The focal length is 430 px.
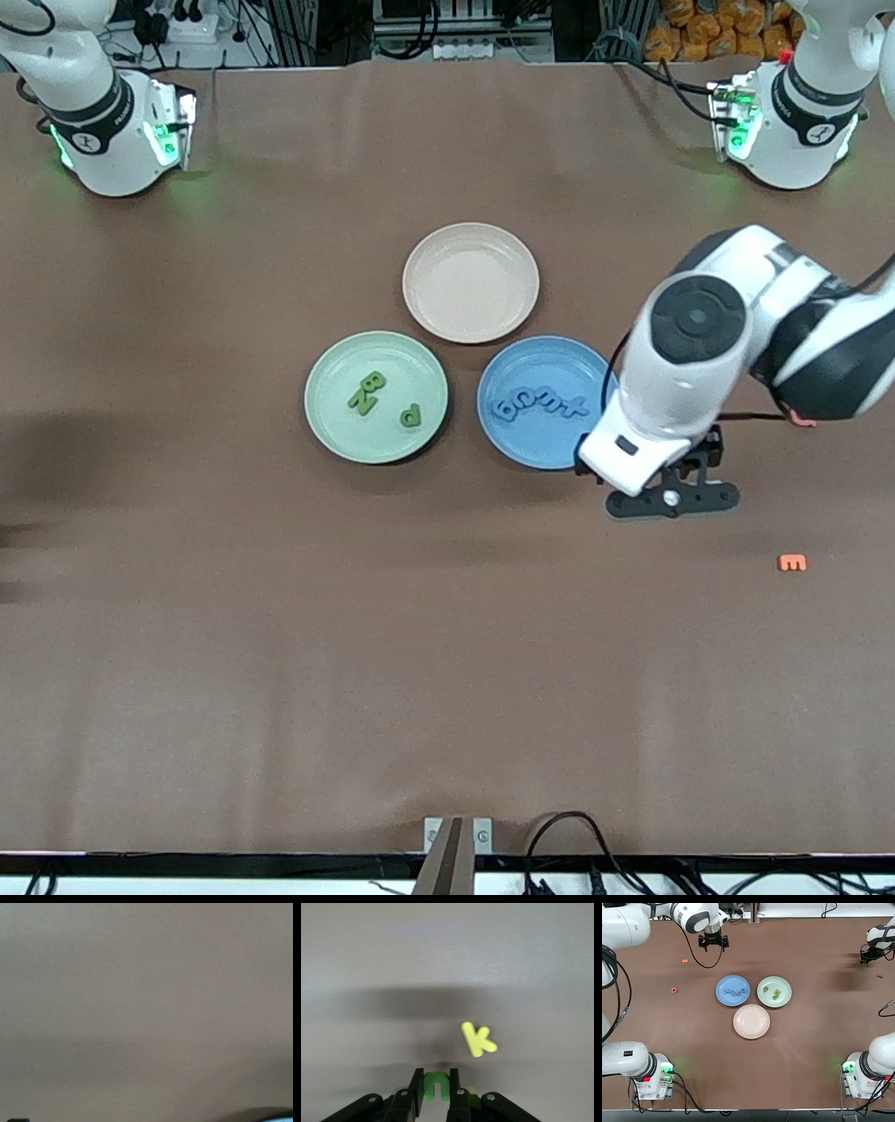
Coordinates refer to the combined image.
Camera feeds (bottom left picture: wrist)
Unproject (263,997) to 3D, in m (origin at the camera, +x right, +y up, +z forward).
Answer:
(0.088, 0.011, 0.311)

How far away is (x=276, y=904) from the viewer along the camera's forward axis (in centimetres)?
29.5

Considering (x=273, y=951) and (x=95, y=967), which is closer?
(x=273, y=951)

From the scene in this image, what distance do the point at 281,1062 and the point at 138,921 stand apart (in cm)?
15.2

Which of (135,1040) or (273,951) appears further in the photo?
(135,1040)

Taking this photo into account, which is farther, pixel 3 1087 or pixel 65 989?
pixel 3 1087

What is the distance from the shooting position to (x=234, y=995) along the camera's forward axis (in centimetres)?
31.4

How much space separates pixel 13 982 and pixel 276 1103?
0.738 ft

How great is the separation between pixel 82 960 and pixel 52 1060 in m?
0.084

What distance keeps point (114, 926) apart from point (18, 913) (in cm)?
7.5

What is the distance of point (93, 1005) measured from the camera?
334 millimetres

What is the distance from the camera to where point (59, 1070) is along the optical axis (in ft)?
1.148

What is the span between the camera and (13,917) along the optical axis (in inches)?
12.98

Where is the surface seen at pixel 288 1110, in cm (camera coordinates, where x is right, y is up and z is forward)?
(11.0, -7.6, 32.6)

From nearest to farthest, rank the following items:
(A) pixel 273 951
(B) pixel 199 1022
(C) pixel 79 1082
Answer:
(A) pixel 273 951
(B) pixel 199 1022
(C) pixel 79 1082

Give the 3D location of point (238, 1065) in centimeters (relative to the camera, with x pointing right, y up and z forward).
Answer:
(7.1, -4.0, 32.5)

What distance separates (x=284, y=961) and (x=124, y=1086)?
0.157 meters

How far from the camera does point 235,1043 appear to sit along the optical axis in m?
0.322

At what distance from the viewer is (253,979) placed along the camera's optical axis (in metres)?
0.309

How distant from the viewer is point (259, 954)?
1.000 ft

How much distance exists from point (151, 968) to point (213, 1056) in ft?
0.271

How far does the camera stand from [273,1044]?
0.317 metres

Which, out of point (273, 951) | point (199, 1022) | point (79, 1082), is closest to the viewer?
point (273, 951)
